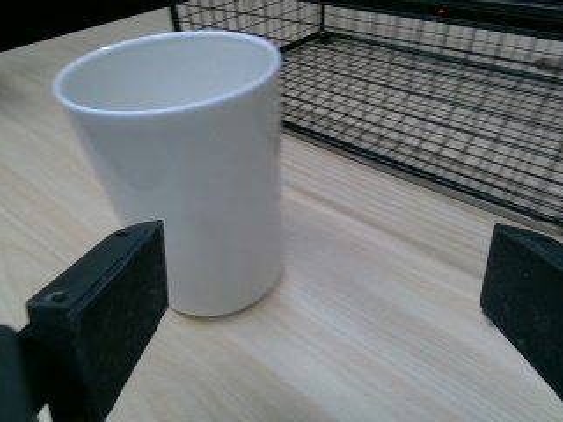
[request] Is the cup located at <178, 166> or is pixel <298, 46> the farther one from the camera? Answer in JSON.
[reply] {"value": "pixel <298, 46>"}
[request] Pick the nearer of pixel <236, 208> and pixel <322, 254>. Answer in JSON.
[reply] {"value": "pixel <236, 208>"}
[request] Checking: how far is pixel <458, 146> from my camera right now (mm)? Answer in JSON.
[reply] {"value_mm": 264}
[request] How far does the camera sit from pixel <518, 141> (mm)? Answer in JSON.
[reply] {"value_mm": 267}
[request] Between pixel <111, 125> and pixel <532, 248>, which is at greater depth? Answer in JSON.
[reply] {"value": "pixel <111, 125>"}
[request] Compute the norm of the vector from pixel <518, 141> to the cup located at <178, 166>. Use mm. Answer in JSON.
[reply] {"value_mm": 253}
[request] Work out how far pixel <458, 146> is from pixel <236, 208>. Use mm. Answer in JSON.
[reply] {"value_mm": 195}
